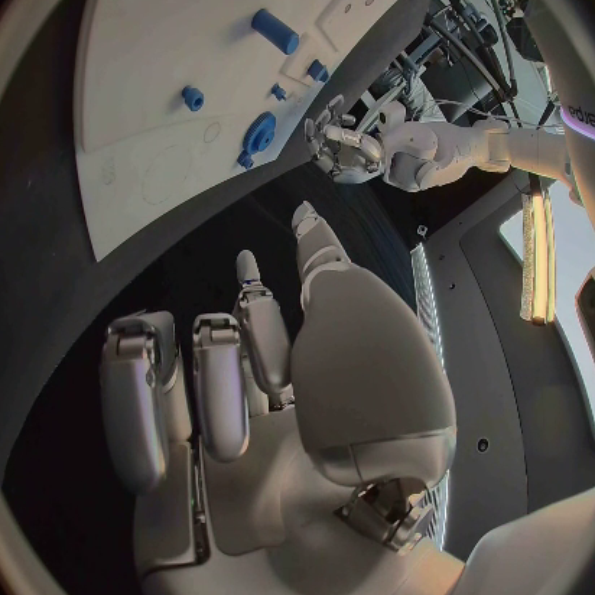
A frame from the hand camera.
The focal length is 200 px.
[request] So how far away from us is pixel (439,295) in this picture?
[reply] I'd say 200.0 centimeters.
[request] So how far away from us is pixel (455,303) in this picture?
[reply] I'd say 175.9 centimeters.
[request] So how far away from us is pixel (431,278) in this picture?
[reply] I'd say 222.2 centimeters.
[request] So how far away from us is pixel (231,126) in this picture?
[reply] I'd say 19.6 centimeters.
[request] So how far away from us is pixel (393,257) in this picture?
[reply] I'd say 211.2 centimeters.
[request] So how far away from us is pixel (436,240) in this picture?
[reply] I'd say 235.2 centimeters.
